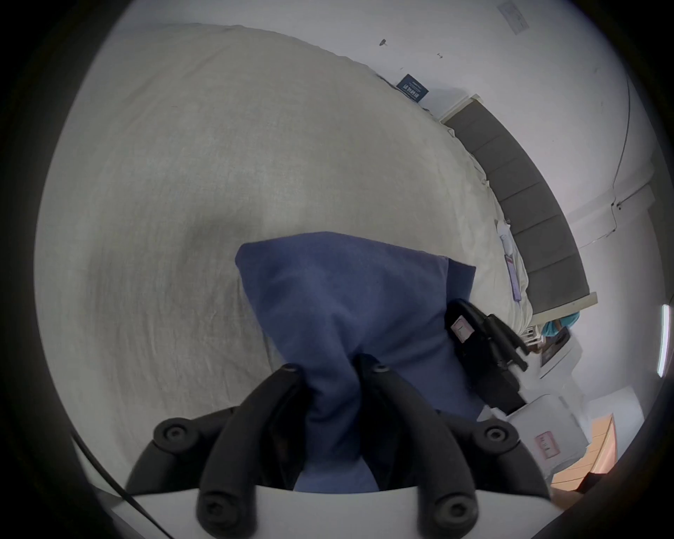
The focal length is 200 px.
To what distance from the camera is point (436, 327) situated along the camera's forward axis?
0.166m

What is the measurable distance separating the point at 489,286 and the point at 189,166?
514mm

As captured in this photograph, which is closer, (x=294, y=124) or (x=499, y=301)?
(x=294, y=124)

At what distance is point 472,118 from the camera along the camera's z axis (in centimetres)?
70.1

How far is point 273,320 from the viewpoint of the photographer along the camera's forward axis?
10.2 cm

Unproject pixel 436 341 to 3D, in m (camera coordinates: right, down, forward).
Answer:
(0.091, 0.066, 0.162)

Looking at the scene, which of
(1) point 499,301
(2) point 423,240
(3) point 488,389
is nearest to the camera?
(3) point 488,389

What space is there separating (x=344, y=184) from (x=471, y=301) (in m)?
0.262

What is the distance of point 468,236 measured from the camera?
1.137 feet

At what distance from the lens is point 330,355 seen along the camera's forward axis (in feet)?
0.296

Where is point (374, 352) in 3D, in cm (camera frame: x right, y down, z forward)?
(2.6, 5.7, 13.0)

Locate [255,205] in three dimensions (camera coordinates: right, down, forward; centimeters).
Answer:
(-5.7, -4.5, 12.5)

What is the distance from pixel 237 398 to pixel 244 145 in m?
0.182

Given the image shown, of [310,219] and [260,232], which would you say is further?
[310,219]

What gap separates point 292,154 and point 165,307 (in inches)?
6.12

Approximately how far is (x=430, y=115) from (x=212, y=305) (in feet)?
3.977

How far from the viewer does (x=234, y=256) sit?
109 millimetres

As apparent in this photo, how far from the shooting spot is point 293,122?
0.172 metres

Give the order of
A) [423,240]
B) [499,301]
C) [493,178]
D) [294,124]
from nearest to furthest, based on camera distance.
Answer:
1. [294,124]
2. [423,240]
3. [499,301]
4. [493,178]

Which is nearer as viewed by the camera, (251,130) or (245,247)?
(245,247)

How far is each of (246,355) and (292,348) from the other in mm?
29

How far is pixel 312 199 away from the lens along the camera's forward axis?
0.507ft

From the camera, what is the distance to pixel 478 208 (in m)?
0.470
